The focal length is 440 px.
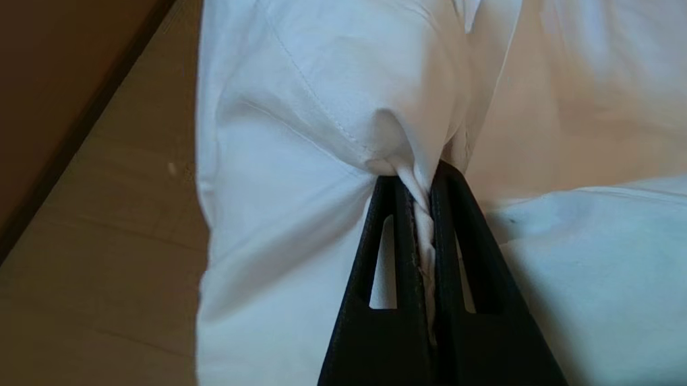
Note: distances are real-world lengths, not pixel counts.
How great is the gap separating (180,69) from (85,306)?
1.932 ft

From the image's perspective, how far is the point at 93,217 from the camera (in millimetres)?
978

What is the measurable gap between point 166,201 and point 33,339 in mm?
350

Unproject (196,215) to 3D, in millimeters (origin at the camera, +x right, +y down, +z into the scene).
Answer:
(-311, 49, 965)

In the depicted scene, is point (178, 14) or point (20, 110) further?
point (178, 14)

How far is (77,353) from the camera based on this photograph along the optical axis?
86.6cm

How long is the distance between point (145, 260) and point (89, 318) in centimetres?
14.5

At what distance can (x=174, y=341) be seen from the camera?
0.862 metres

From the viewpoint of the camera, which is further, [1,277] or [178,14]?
[178,14]

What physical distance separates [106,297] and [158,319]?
0.396ft

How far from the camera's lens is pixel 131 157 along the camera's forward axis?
1.032 m

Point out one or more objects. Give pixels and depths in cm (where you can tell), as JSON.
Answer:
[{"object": "pale floor", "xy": [81, 271], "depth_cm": 93.0}, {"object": "duvet", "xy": [324, 102]}]

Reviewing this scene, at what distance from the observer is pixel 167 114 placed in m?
1.076

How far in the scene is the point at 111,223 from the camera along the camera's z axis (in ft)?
3.182

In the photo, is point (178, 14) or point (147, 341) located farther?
point (178, 14)

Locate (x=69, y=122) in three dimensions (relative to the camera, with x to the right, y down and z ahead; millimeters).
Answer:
(-613, -158, 1036)

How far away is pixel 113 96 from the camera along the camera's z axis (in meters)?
1.105

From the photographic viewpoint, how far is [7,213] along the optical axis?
94.8 centimetres
